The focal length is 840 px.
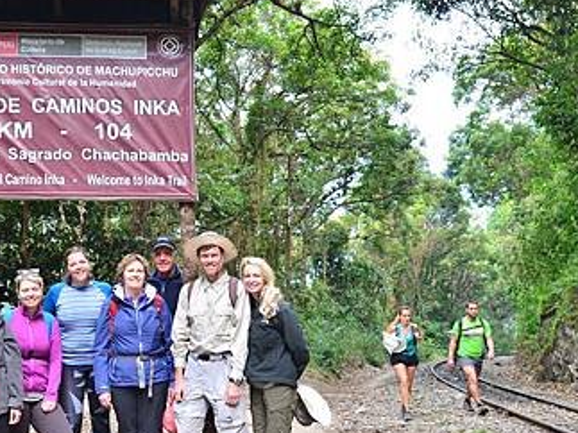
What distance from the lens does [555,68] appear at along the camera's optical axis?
68.5 feet

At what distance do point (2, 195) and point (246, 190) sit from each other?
57.1 feet

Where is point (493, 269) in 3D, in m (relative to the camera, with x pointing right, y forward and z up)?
(12.09, 51.35, -3.20)

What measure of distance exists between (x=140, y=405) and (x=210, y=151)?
20.0 meters

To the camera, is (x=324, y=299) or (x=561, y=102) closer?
(x=561, y=102)

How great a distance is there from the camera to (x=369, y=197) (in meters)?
30.4

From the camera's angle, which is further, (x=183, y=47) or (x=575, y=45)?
(x=575, y=45)

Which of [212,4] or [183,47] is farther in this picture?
[212,4]

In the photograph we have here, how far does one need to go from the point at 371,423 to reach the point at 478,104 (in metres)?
22.6

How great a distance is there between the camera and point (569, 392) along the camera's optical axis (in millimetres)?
17522

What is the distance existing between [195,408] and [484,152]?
33.0m

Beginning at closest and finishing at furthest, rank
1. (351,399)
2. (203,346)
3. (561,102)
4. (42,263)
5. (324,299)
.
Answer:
(203,346), (42,263), (351,399), (561,102), (324,299)

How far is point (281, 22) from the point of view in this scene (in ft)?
81.7

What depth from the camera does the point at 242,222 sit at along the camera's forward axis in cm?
2286

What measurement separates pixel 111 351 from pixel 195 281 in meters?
0.75

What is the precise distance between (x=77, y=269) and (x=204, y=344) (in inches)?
41.0

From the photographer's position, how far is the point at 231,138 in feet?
86.9

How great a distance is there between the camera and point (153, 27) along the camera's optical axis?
261 inches

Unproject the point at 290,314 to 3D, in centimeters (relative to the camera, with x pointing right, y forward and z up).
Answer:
(1, 571, -67)

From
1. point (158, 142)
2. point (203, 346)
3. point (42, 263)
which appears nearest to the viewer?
point (203, 346)

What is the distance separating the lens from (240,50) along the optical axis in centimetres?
2445

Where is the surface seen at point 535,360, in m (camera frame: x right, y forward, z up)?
(6.43, 22.49, -3.80)

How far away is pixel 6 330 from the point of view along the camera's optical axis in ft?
17.1
